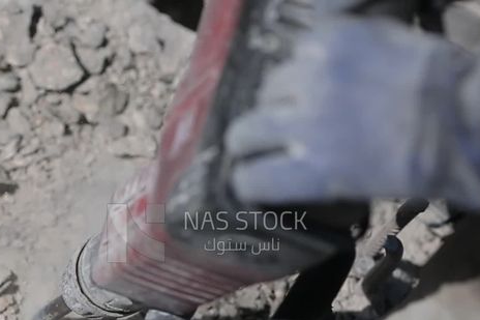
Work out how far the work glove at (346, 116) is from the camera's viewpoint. 841mm.
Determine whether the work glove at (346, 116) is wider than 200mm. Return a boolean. False
